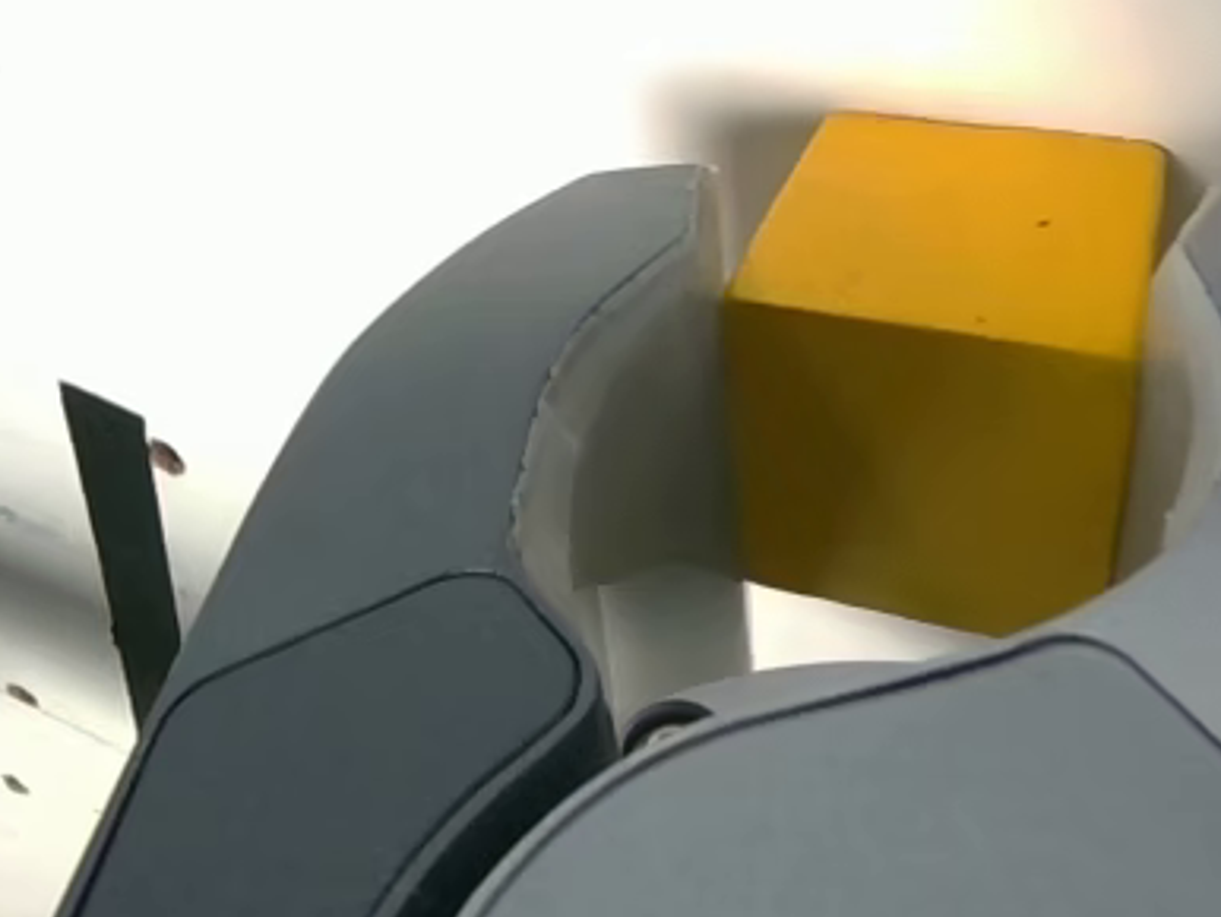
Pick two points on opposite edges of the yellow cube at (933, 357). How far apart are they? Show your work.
Real span: about 5.4 cm
Endpoints: (889, 610), (975, 125)
Span in the image = sqrt((975 - 889)^2 + (610 - 125)^2) = 493 px
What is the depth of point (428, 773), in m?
0.065
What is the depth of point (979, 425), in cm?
11.0
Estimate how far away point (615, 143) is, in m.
0.164
